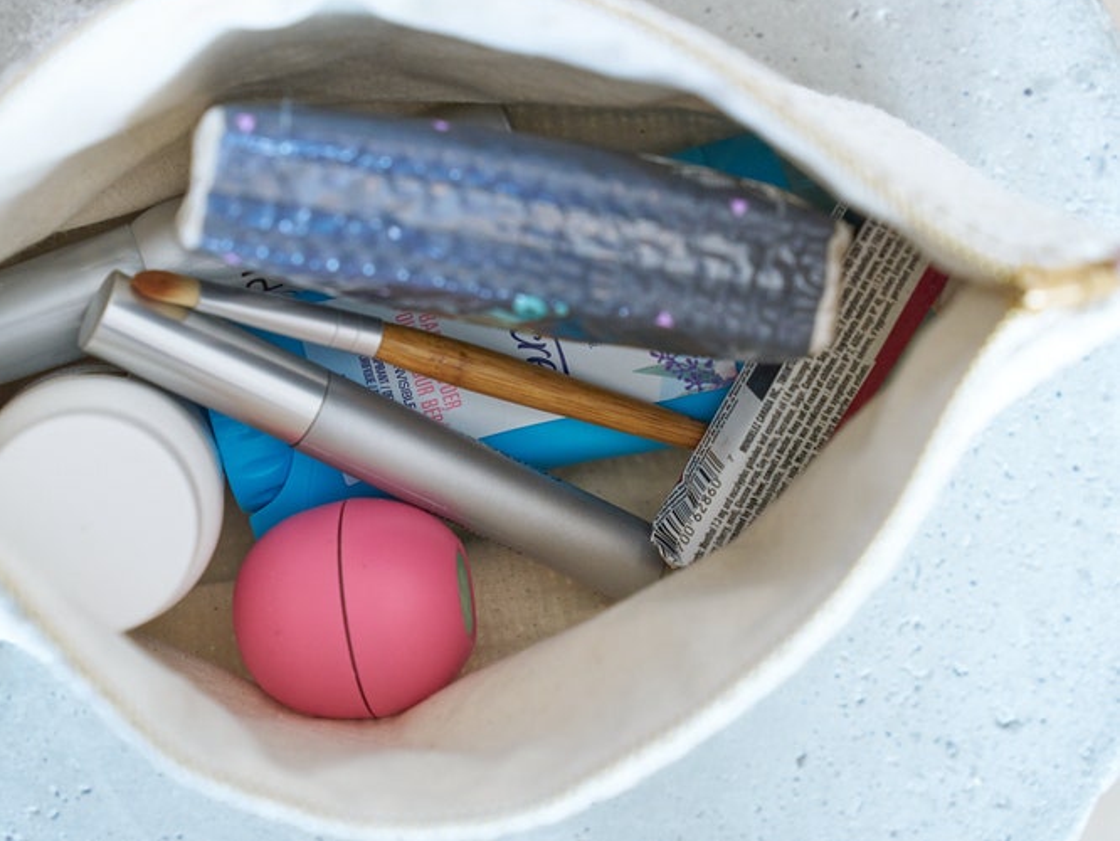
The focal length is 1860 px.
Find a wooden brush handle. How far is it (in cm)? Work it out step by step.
Position in the image: (533, 386)
Endpoints: (382, 342), (702, 436)
Apparent size = sqrt((702 - 382)**2 + (436 - 342)**2) = 334 px
Real size ~ 6.1 cm
Depth = focal length * real size / apparent size = 1860 * 6.1 / 334 = 34.0 cm
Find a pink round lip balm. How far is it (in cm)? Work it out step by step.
Position in the image: (355, 609)
Endpoints: (236, 633), (470, 586)
Apparent size = sqrt((470 - 236)**2 + (633 - 586)**2) = 239 px
Real size ~ 4.1 cm
Depth = focal length * real size / apparent size = 1860 * 4.1 / 239 = 31.9 cm
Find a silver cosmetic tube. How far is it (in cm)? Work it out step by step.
Position in the image: (372, 439)
Endpoints: (89, 308), (665, 571)
Apparent size = sqrt((665 - 89)**2 + (571 - 308)**2) = 633 px
Real size ~ 11.3 cm
Depth = focal length * real size / apparent size = 1860 * 11.3 / 633 = 33.2 cm
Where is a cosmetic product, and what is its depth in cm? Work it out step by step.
Position in the image: (517, 231)
Endpoints: (194, 175), (834, 286)
Apparent size = sqrt((834 - 194)**2 + (286 - 175)**2) = 650 px
Real size ~ 9.5 cm
Depth = focal length * real size / apparent size = 1860 * 9.5 / 650 = 27.2 cm
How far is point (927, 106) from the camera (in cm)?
32.8
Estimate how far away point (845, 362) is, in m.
0.309
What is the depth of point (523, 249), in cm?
27.1
